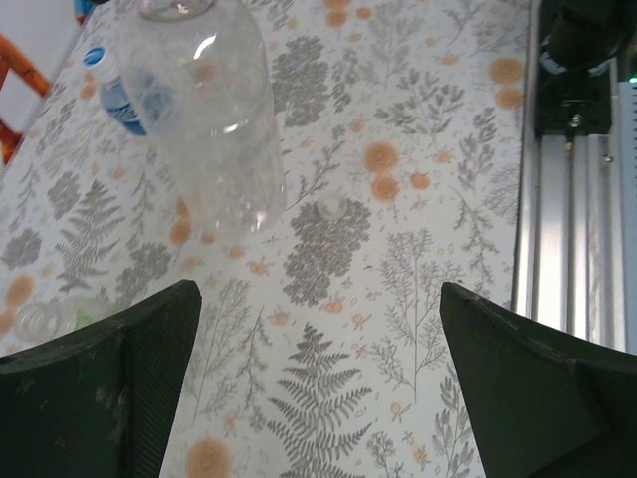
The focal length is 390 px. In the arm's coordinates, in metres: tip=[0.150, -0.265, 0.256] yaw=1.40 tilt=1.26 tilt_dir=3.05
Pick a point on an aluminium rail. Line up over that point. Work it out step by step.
Aluminium rail: pixel (572, 219)
Where the gripper would land: (380, 354)
Gap right in the picture ~ 0.193 m
Gap up in the picture ~ 0.124 m
Picture right, in the arm's axes = (cos(yaw), sin(yaw)) = (cos(1.40), sin(1.40)) = (0.170, 0.985)
Picture up, in the arm's axes = (-sin(yaw), cos(yaw)) = (-0.985, 0.170)
Move = gap right * picture right + gap up * picture up = 0.193 * (0.170, 0.985) + 0.124 * (-0.985, 0.170) = (-0.089, 0.211) m
Target = tip + move = (0.150, -0.265) + (-0.089, 0.211) = (0.061, -0.054) m
Distance to move = sqrt((-0.089)**2 + 0.211**2) = 0.229 m
Lined up before moving (within 0.02 m)? 0.229 >= 0.02, so no
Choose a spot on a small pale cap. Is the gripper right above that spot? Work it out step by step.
Small pale cap: pixel (331, 206)
Where the gripper would land: (380, 354)
Gap right in the picture ~ -0.045 m
Gap up in the picture ~ 0.160 m
Picture right, in the arm's axes = (cos(yaw), sin(yaw)) = (cos(1.40), sin(1.40)) = (0.170, 0.985)
Picture up, in the arm's axes = (-sin(yaw), cos(yaw)) = (-0.985, 0.170)
Move = gap right * picture right + gap up * picture up = -0.045 * (0.170, 0.985) + 0.160 * (-0.985, 0.170) = (-0.165, -0.017) m
Target = tip + move = (0.150, -0.265) + (-0.165, -0.017) = (-0.015, -0.282) m
Distance to move = sqrt((-0.165)**2 + (-0.017)**2) = 0.166 m
Lined up (within 0.02 m)? 0.166 >= 0.02, so no
